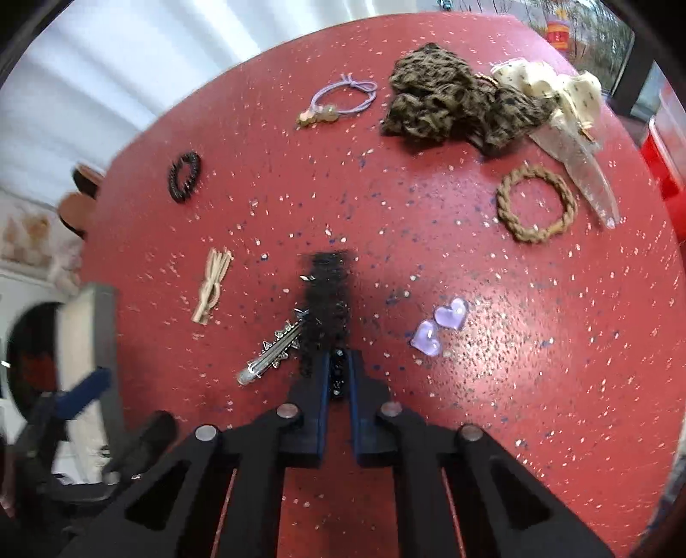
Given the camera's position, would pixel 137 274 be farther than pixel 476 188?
Yes

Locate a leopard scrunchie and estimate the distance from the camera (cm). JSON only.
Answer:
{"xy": [455, 99], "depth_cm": 10.6}

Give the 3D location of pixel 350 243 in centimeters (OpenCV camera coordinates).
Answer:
(0.8, -2.7, 14.5)

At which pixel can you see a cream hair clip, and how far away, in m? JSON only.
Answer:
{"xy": [212, 286], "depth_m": 0.172}

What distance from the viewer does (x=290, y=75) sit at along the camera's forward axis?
195 mm

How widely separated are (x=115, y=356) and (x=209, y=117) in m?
0.275

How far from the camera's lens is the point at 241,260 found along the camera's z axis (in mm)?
167

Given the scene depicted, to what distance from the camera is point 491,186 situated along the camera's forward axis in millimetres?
124

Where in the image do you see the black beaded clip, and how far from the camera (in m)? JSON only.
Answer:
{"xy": [327, 301], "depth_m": 0.135}

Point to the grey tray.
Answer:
[101,344]

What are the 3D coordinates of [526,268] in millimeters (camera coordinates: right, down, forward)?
(100, -13, 112)

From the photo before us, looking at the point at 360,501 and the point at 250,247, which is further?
the point at 250,247

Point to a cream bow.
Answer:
(558, 90)

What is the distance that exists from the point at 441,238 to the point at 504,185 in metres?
0.054

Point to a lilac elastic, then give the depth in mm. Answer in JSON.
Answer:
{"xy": [343, 99], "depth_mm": 167}

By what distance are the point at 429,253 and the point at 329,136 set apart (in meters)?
0.109

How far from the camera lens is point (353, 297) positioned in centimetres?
13.9

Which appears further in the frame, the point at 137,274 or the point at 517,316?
the point at 137,274

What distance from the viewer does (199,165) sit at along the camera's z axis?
200 mm

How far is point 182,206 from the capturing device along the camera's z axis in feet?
0.665

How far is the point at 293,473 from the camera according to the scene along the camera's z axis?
13.2 cm

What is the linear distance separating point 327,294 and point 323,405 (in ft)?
0.209

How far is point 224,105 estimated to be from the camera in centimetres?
21.9
